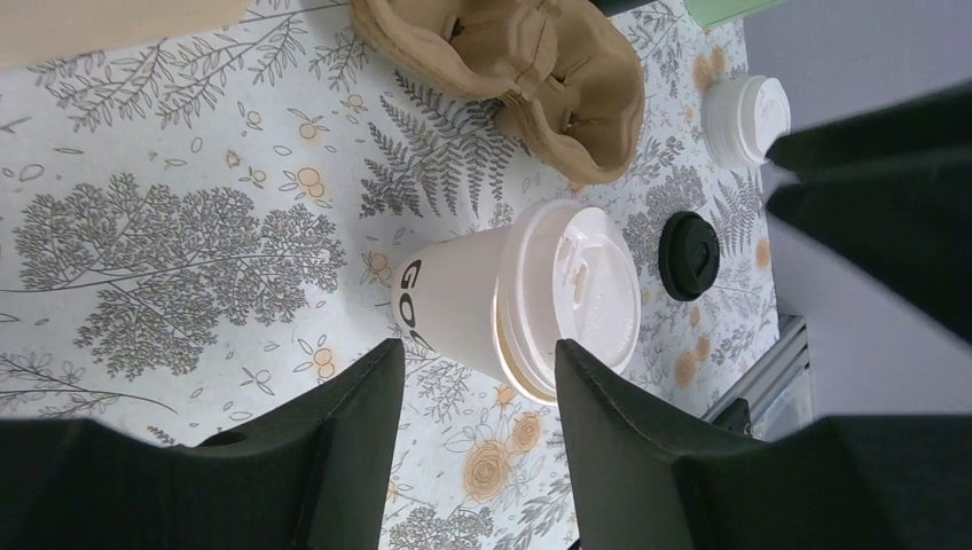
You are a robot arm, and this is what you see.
[request] What's the forward offset of the cup at pixel column 524, row 285 from the fingertips along the tool axis? A rough figure will do.
[reply] roughly 4cm
[request] quick check: the cup at pixel column 524, row 285 left or right of the tool tip
[reply] right
